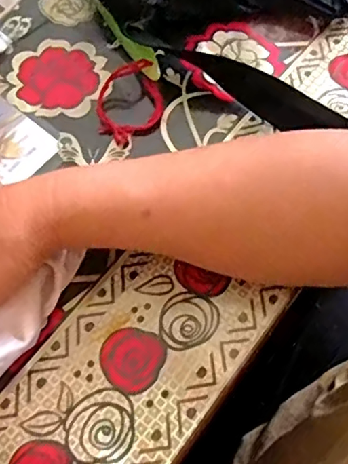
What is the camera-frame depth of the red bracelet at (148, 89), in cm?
40.0
